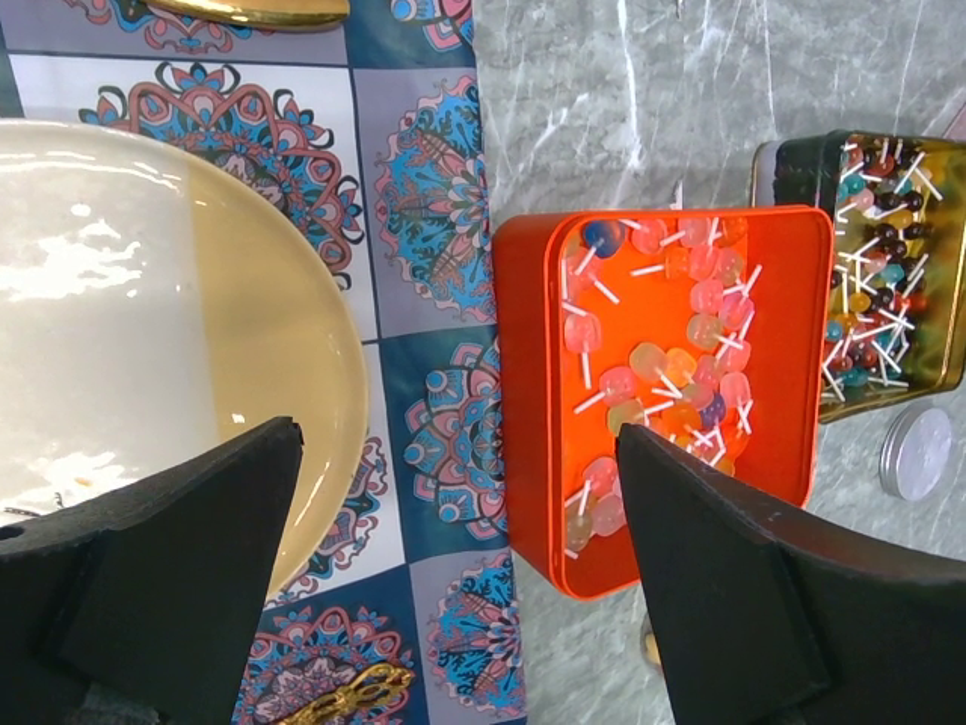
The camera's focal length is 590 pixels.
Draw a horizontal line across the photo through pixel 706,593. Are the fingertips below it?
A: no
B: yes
A
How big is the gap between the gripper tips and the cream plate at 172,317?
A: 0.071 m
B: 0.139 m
B
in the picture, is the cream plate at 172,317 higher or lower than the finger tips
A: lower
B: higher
B
